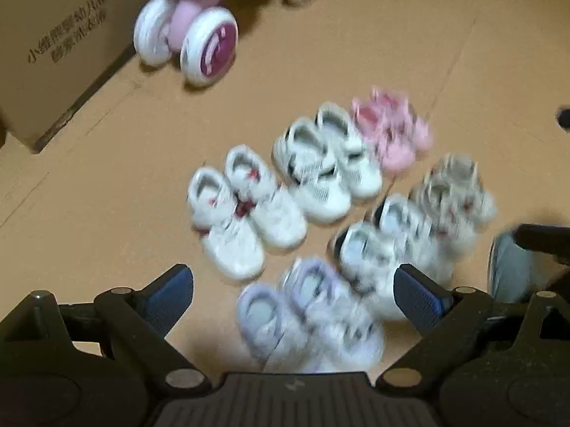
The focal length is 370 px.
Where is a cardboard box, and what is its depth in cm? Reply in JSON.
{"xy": [42, 26], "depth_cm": 43.9}
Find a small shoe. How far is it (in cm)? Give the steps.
Location: (232, 245)
Endpoints: (201, 236), (239, 216)
Apparent size = √((239 - 201)² + (236 - 216)²) = 43 px
Actual size ≈ 5.7 cm
Distance from the camera = focal length × actual size / apparent size = 370 × 5.7 / 43 = 49.0 cm
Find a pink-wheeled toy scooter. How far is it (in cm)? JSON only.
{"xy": [190, 26], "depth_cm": 57.3}
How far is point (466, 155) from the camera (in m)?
0.635
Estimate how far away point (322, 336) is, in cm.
41.3
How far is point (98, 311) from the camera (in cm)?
8.1
